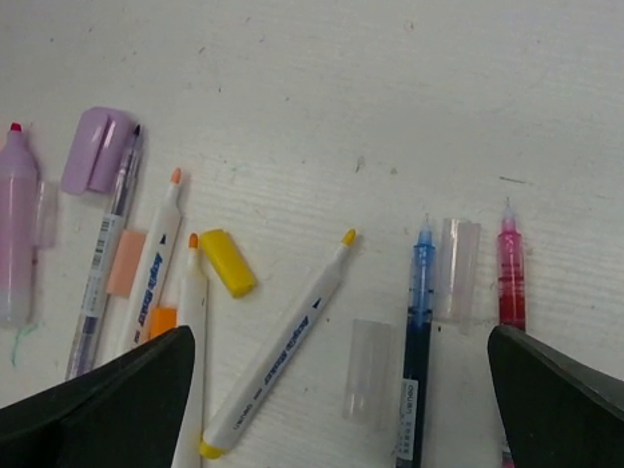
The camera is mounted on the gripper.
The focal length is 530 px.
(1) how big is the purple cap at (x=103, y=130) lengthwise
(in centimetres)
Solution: 4.1 cm
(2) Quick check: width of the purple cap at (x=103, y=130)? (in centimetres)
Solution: 2.2 cm
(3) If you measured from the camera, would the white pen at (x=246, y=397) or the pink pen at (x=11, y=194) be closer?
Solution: the white pen
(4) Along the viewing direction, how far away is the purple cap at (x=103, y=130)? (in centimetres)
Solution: 24.2 cm
